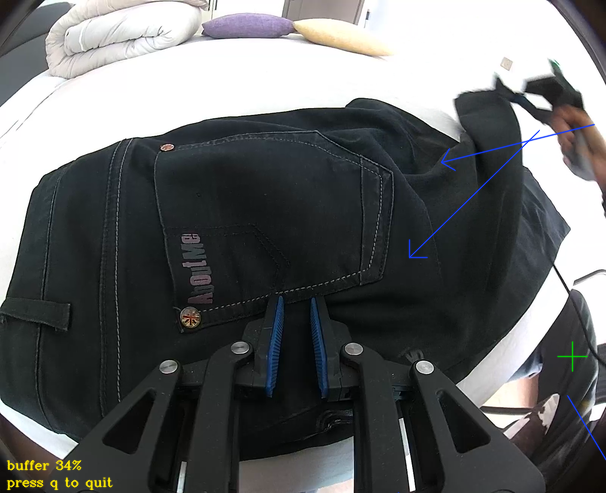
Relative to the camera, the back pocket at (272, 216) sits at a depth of 5.0 in.
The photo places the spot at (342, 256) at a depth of 5.1 in.
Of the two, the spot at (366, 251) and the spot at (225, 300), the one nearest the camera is the spot at (225, 300).
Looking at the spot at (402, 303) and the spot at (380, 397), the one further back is the spot at (402, 303).
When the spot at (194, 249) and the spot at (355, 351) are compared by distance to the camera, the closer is the spot at (355, 351).
